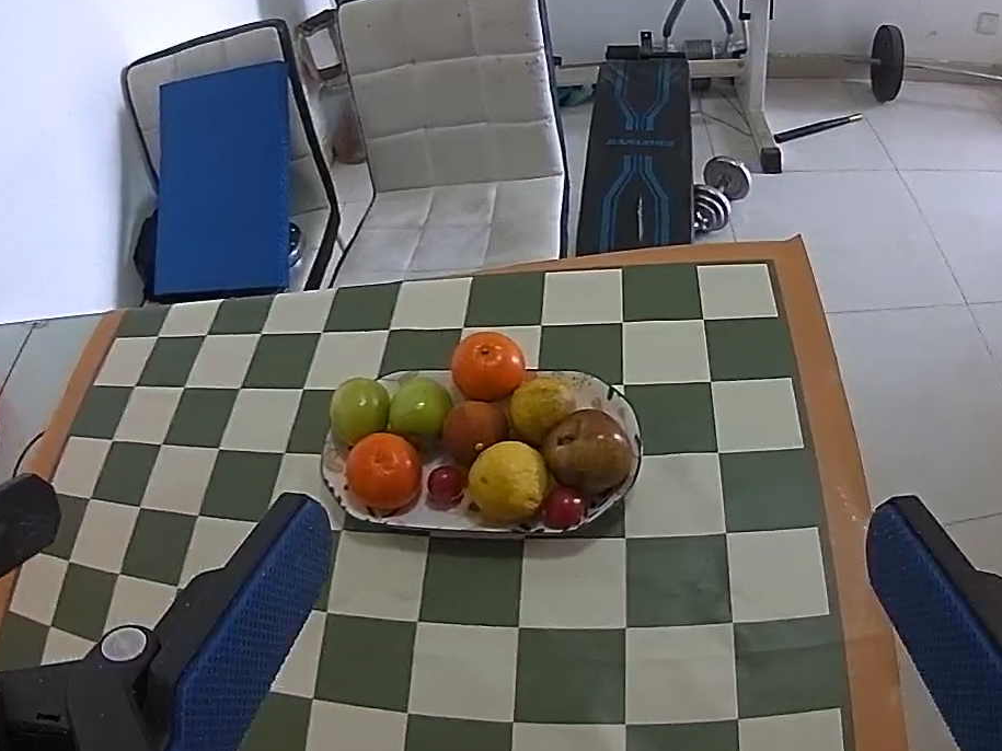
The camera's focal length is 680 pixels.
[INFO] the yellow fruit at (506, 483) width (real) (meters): 0.061
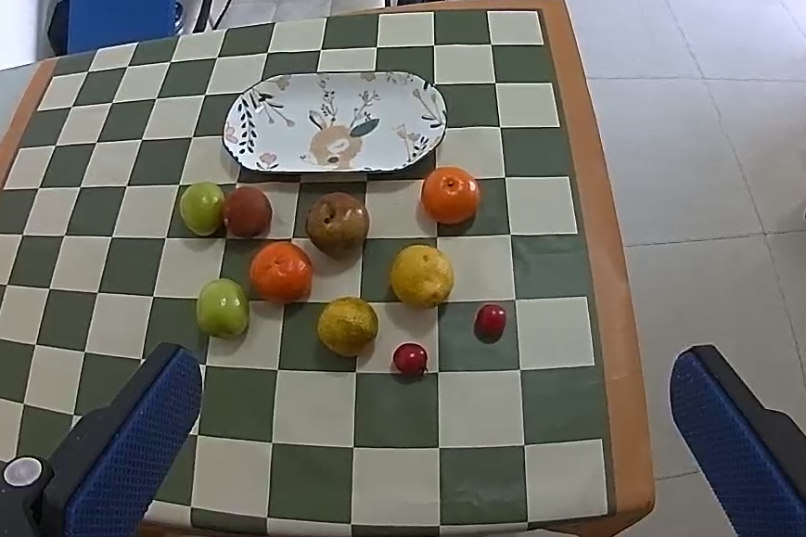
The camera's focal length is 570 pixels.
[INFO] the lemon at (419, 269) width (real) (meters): 0.061
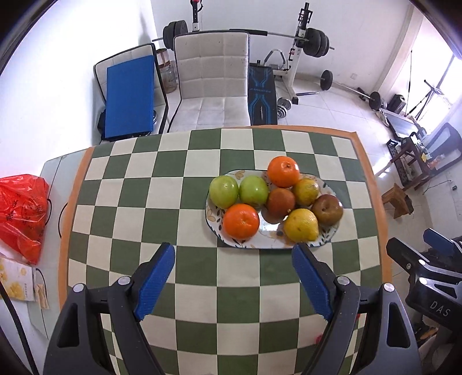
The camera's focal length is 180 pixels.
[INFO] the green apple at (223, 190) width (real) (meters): 0.051
